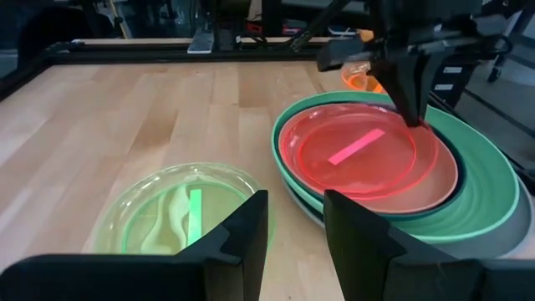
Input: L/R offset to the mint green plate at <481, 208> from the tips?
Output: 19.4 centimeters to the right
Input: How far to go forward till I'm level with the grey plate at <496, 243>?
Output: 10.3 centimeters
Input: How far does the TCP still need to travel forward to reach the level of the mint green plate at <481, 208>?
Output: 12.9 centimeters
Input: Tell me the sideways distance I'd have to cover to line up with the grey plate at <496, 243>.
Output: 19.4 centimeters to the right
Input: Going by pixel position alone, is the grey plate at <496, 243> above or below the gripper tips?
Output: below
